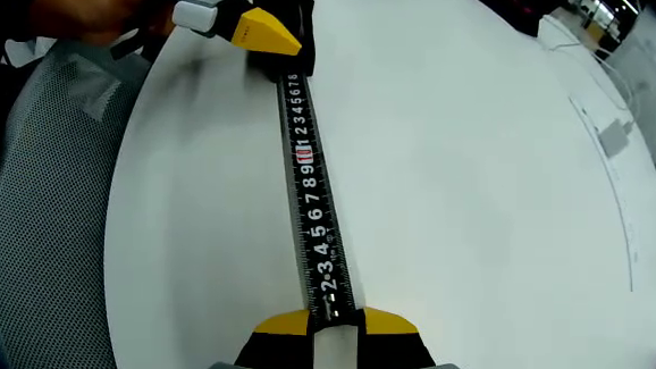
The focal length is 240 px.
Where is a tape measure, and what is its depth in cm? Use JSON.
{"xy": [317, 235], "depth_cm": 12.0}
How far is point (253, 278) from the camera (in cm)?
13.5
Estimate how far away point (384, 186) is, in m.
0.154
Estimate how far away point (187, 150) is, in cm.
17.1
